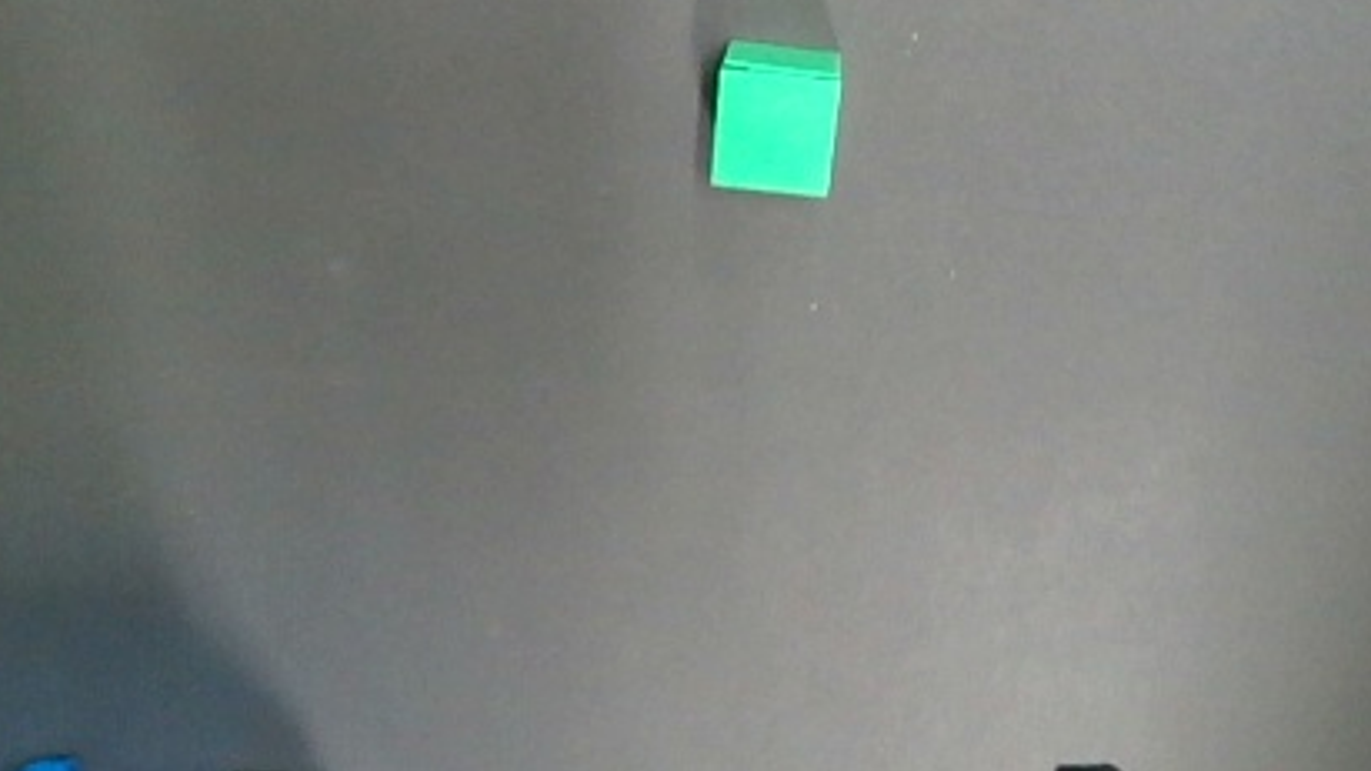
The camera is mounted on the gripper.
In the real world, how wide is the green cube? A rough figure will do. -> 3 cm or so.
